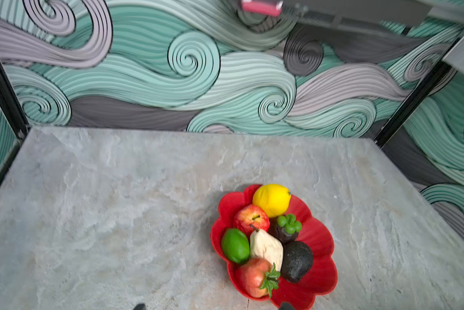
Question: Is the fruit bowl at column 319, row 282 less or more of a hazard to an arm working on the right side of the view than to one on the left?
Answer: More

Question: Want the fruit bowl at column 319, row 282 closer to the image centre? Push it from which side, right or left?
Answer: Right

